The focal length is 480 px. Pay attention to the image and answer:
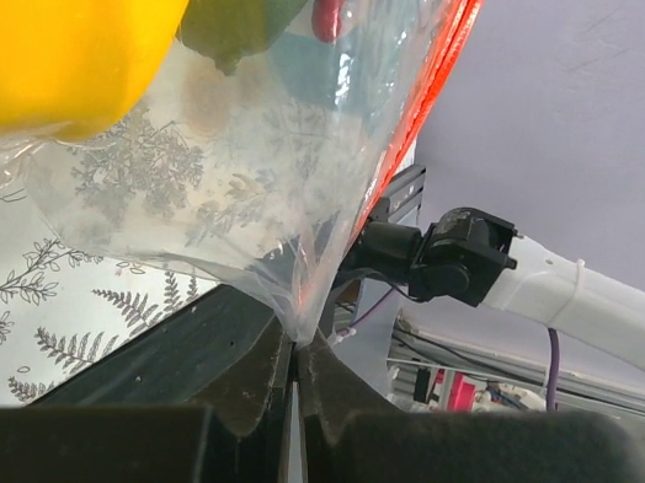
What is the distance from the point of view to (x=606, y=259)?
0.700m

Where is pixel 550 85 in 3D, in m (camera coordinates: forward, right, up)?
(0.652, 0.298, 0.203)

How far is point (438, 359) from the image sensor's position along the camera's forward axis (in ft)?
2.663

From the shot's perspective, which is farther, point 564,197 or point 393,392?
point 393,392

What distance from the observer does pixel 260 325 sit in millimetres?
353

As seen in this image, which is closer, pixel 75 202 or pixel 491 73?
pixel 75 202

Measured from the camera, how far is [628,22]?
23.68 inches

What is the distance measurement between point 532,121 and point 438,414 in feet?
2.365

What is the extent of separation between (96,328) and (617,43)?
0.673m

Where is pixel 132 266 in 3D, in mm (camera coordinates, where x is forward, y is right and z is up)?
(218, -88, -11)

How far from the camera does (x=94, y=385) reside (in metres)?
0.208

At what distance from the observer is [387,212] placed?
2.012 feet

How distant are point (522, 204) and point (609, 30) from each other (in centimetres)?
23.7

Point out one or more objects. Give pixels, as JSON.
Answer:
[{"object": "pepper", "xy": [25, 41]}]

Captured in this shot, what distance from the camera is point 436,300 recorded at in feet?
2.686

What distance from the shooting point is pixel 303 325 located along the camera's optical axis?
0.402ft

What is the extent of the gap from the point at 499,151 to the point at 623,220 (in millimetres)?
190

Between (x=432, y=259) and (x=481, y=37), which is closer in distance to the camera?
(x=432, y=259)
